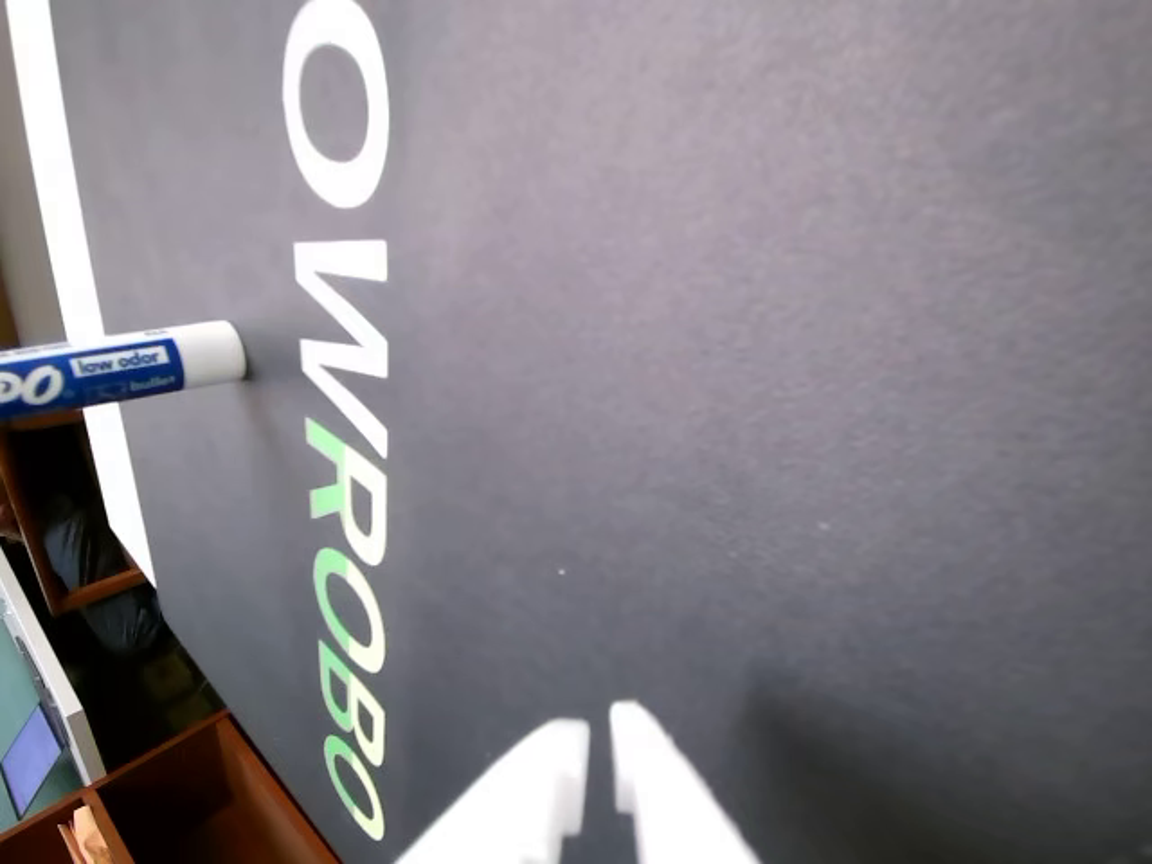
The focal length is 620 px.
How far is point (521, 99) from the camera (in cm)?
9.4
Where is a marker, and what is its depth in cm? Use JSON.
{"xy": [125, 373], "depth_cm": 16.5}
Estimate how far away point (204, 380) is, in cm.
18.2
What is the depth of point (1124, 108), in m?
0.052
